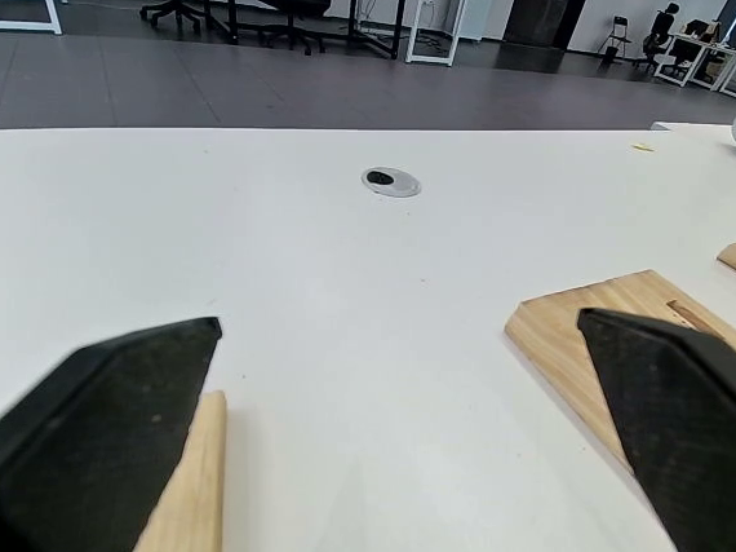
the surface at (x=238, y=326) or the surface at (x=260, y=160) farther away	the surface at (x=260, y=160)
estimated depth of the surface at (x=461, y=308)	11 in
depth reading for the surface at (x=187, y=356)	3 in
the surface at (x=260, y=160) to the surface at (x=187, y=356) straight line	14 in
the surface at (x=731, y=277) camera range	15 in
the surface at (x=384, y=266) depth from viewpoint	12 in
